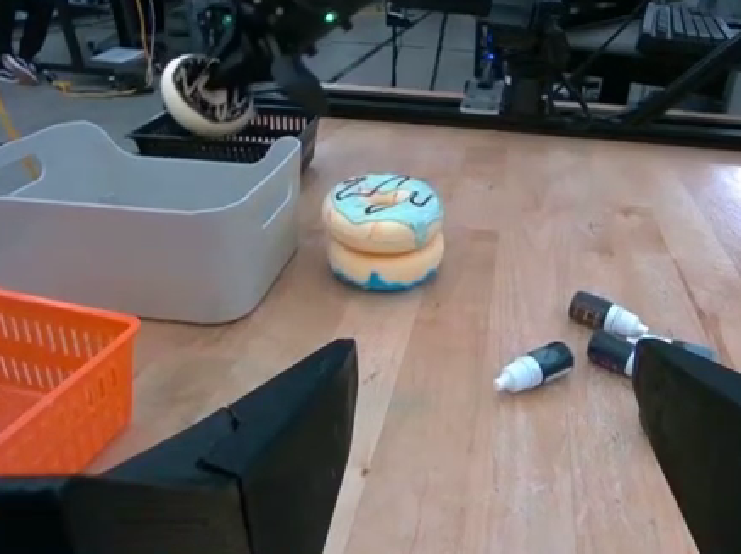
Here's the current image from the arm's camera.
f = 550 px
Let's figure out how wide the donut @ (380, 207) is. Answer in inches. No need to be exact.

3

